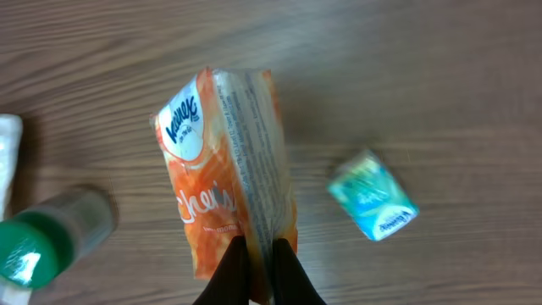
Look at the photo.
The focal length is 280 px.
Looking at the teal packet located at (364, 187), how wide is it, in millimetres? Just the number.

51

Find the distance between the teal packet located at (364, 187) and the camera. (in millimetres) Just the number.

246

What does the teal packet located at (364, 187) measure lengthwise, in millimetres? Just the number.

76

